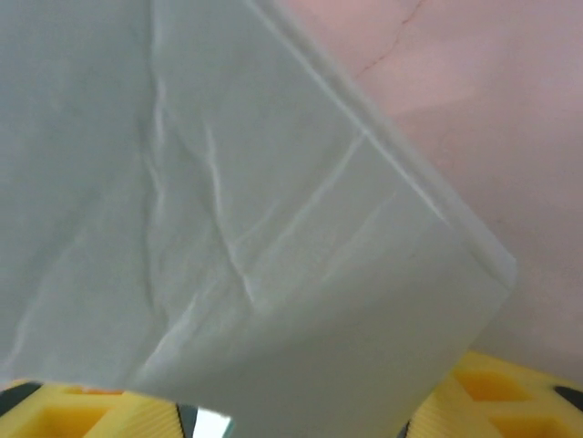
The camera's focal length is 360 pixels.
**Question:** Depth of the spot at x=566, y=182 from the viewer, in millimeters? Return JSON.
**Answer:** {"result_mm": 82}

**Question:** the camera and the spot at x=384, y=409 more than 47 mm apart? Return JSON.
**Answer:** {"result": true}

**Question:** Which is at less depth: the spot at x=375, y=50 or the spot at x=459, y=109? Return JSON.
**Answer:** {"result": "spot at x=459, y=109"}

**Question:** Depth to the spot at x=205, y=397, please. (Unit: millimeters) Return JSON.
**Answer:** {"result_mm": 60}

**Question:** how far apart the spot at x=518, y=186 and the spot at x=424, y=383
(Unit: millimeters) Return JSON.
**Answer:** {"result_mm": 55}

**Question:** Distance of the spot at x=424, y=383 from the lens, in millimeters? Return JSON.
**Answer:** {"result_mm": 66}

